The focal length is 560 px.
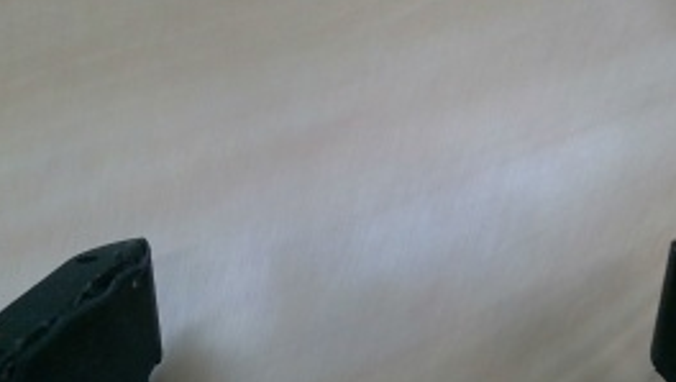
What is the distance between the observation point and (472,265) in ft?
0.371

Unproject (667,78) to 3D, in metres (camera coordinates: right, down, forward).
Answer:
(0.085, -0.029, 0.143)

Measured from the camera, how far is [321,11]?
0.494 feet

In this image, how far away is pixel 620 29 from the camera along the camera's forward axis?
152 mm

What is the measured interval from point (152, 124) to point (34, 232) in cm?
3.4

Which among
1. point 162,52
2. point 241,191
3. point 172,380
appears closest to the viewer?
point 172,380

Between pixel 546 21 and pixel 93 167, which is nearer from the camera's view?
pixel 93 167

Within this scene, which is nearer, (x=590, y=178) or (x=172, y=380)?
(x=172, y=380)

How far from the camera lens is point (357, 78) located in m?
0.139

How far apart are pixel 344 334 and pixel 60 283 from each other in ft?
0.170

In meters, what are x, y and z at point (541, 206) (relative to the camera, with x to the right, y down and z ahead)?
(0.045, 0.003, 0.121)

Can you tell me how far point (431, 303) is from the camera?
108 millimetres

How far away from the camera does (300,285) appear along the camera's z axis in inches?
4.32

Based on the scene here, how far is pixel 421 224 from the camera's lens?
0.118 meters

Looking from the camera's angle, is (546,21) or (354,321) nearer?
(354,321)

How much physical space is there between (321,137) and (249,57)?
0.030 metres

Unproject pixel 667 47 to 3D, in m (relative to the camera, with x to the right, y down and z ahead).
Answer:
(0.088, -0.038, 0.149)

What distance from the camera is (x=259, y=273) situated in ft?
0.363

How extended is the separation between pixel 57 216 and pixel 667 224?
0.428 ft

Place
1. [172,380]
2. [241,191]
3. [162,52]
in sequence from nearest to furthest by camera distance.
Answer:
[172,380] → [241,191] → [162,52]

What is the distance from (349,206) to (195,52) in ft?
0.189

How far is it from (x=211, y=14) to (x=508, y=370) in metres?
0.113

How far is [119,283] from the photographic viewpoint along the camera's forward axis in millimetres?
75
